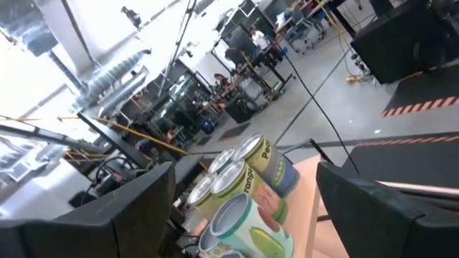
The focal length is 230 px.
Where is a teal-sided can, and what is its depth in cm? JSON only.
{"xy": [255, 150], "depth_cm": 35.5}
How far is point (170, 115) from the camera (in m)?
4.725
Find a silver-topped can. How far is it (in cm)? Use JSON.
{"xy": [224, 156], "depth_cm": 44.5}
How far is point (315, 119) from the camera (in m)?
2.828
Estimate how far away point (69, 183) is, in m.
4.057
